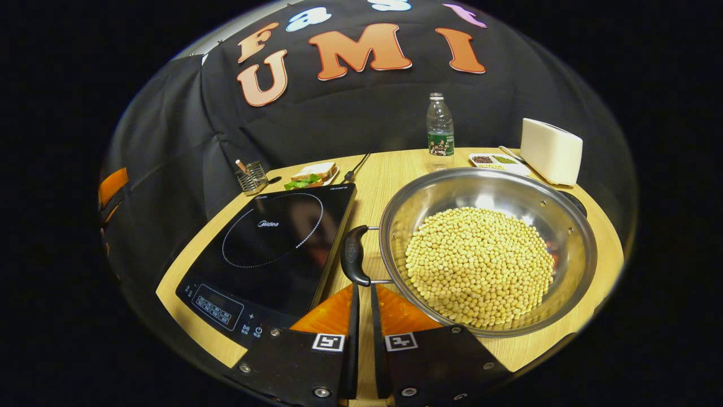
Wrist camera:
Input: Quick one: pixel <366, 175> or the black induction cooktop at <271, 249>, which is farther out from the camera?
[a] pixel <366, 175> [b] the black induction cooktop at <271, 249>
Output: a
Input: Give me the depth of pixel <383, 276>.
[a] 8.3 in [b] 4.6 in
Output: a
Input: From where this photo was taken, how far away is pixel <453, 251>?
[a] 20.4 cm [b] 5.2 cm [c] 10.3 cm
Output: a
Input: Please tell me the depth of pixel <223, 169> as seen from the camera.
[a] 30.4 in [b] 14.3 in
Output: a
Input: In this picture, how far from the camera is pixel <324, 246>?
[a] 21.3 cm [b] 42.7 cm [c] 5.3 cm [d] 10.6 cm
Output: a
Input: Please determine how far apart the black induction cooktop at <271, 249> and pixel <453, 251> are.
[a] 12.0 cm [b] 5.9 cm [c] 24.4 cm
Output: c
